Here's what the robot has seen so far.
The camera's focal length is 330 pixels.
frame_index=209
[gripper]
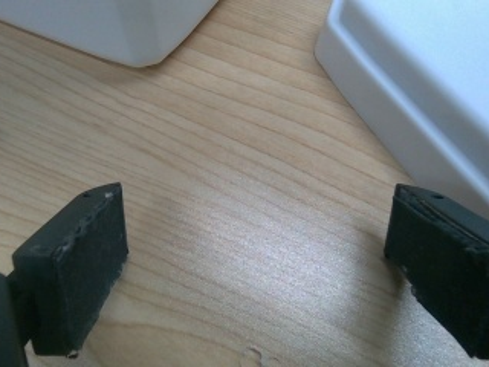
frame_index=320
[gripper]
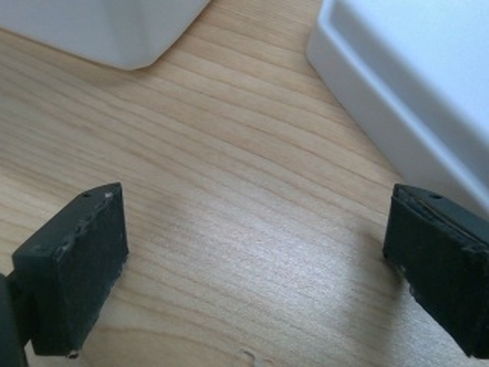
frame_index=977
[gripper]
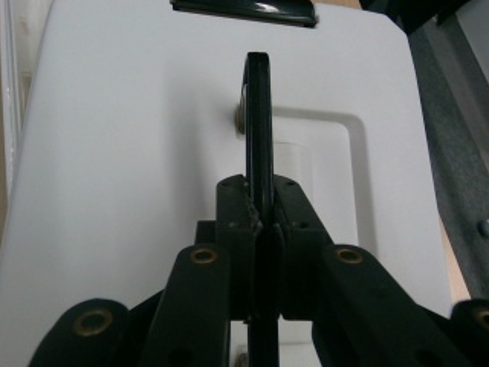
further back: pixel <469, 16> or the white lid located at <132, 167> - pixel <469, 16>
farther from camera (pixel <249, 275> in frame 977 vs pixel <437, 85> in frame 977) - pixel <437, 85> in frame 977
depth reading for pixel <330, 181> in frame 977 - 190 mm
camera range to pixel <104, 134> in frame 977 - 153 mm
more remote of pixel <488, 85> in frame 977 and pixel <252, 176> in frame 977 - pixel <488, 85> in frame 977
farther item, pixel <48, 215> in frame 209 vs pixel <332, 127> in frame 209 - pixel <332, 127> in frame 209
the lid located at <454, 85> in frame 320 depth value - 102 mm
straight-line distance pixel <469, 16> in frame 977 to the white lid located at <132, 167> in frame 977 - 2058 mm
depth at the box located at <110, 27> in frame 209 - 115 mm
